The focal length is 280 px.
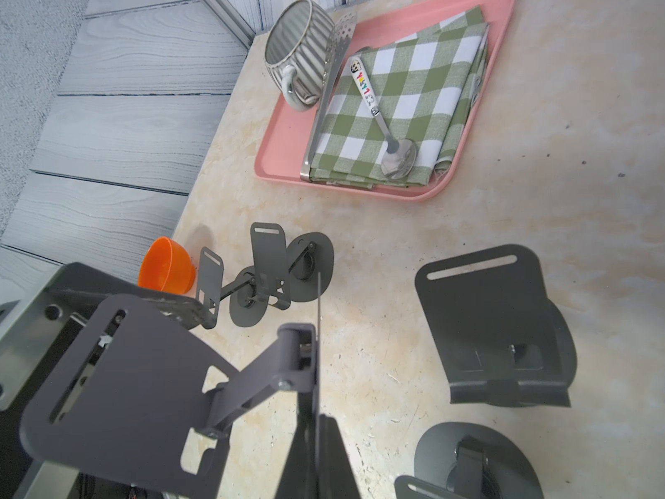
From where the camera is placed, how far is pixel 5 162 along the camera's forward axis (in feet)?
1.47

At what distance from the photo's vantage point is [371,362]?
264mm

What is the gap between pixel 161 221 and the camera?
62.2 centimetres

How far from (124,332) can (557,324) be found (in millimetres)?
252

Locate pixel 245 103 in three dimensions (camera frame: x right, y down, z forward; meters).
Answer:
(-0.169, -0.260, 0.547)

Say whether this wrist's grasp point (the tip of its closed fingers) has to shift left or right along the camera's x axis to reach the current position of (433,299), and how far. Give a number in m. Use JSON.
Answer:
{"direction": "right", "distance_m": 0.061}

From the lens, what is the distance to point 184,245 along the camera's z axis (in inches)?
21.11

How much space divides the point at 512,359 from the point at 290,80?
1.156ft

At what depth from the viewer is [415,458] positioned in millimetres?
221

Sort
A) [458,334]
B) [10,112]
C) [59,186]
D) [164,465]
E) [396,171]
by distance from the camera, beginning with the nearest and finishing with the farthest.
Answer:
1. [164,465]
2. [458,334]
3. [396,171]
4. [10,112]
5. [59,186]

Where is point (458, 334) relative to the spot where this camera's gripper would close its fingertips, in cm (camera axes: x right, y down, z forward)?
(7.6, -0.9, 7.1)

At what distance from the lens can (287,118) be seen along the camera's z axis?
44.9cm

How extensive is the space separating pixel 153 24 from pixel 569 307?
0.72 meters

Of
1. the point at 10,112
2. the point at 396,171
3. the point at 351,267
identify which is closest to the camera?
the point at 396,171

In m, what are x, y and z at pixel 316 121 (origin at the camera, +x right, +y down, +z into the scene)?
(-0.022, -0.148, 0.358)

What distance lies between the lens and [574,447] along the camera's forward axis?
0.582ft

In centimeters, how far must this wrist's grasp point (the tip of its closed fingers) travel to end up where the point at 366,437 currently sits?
18.9

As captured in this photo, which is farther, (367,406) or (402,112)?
(402,112)

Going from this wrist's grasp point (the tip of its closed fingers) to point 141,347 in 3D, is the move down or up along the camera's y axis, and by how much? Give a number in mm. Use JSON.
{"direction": "up", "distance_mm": 24}

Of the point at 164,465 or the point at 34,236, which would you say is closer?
the point at 164,465

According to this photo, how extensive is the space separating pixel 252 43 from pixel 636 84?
0.65m

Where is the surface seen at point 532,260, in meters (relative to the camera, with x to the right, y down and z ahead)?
(0.093, 0.005, 0.136)

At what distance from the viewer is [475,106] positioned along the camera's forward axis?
271 mm

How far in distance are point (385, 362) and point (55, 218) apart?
648mm

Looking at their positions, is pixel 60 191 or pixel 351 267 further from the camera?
pixel 60 191

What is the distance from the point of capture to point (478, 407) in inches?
8.28

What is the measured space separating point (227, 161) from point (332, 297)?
0.36m
